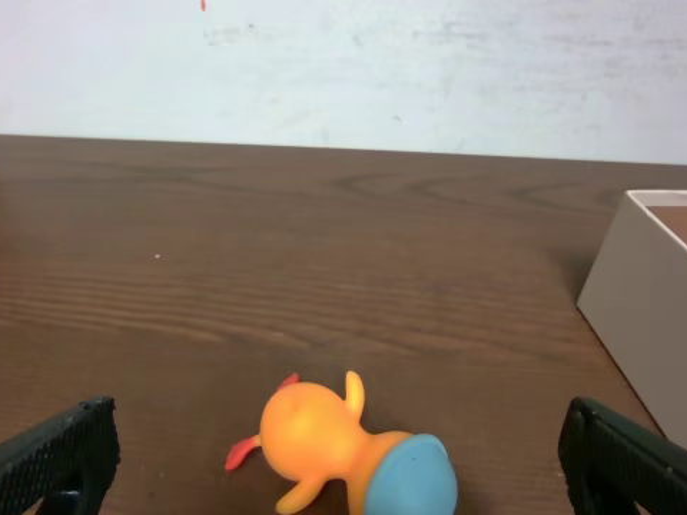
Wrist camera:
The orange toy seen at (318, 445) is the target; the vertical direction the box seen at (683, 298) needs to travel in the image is down.
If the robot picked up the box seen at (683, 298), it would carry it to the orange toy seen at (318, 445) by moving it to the left in the frame.
